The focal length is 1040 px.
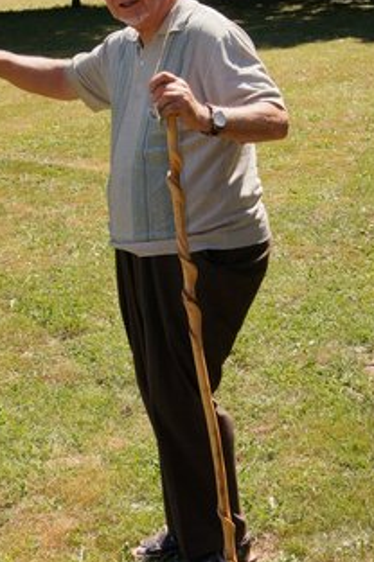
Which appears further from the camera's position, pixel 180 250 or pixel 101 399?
pixel 101 399

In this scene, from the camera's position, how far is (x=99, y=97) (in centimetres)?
341

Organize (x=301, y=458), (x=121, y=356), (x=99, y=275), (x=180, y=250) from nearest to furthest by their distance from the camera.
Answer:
(x=180, y=250) → (x=301, y=458) → (x=121, y=356) → (x=99, y=275)

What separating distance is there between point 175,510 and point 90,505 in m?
0.66

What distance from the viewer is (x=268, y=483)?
3.98 meters

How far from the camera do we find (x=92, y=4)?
27958 mm

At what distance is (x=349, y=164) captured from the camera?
9.07 m

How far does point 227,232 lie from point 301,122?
8174mm

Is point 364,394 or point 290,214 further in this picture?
point 290,214

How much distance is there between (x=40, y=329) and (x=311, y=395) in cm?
169

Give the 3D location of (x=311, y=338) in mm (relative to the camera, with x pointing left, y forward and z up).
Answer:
(-644, 5374, -296)

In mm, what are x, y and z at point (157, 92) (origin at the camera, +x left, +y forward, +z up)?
(74, 2606, 473)

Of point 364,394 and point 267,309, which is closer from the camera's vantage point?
point 364,394

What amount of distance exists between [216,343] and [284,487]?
1005 millimetres

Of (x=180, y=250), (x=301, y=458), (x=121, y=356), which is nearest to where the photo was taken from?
(x=180, y=250)

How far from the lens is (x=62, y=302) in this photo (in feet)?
19.8

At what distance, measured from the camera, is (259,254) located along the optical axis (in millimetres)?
3143

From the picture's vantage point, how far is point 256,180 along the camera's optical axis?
3146mm

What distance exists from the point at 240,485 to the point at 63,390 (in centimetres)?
124

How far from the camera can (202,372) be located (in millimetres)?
2984

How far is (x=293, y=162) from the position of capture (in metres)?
9.23

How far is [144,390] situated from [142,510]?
0.76 meters

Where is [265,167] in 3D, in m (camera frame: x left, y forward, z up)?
(-0.68, 9.05, 0.99)
